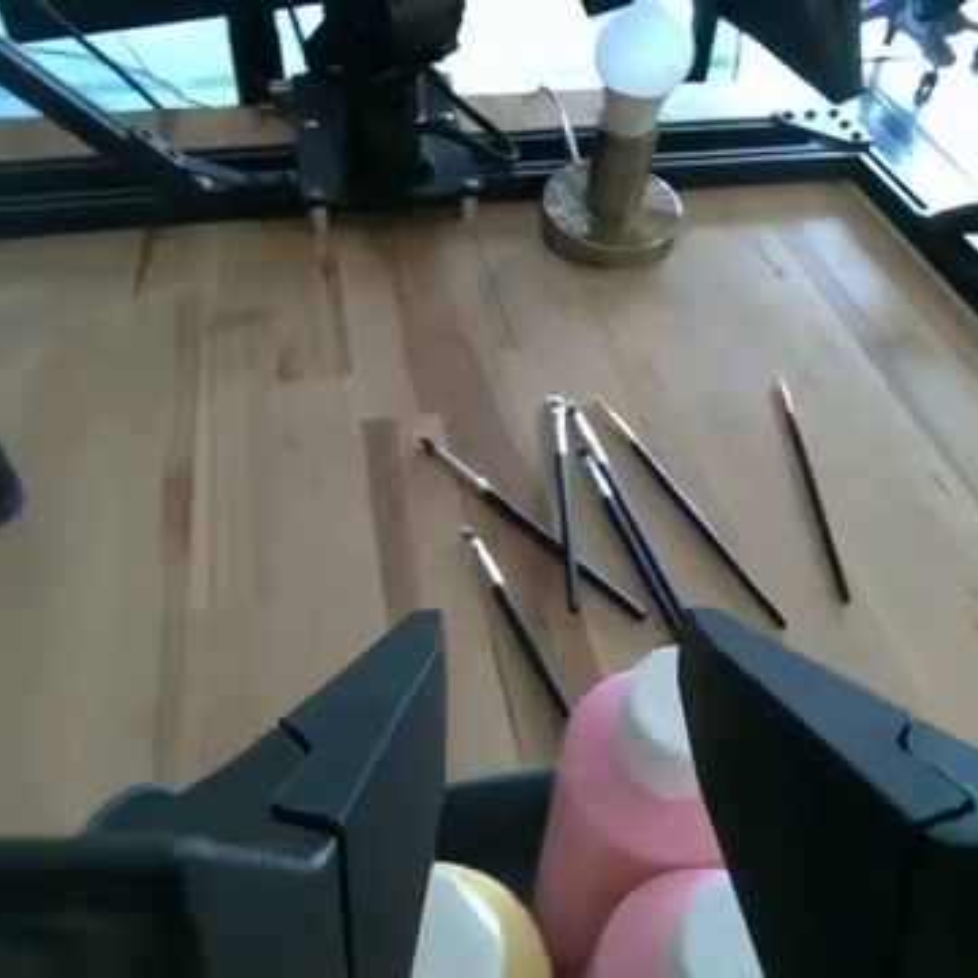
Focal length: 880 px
Q: Determine the 3D coordinates of the thin paintbrush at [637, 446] in the camera frame, defined as x right, y up, z backward, and express them in centimeters.
A: 7.6, 2.2, -47.3
Q: State the position of the pink bottle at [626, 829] relative to the fingertips of the gripper as x, y, z values in centimeters, with the camera axes being x right, y up, z backward.
A: 1.8, -5.6, -8.3
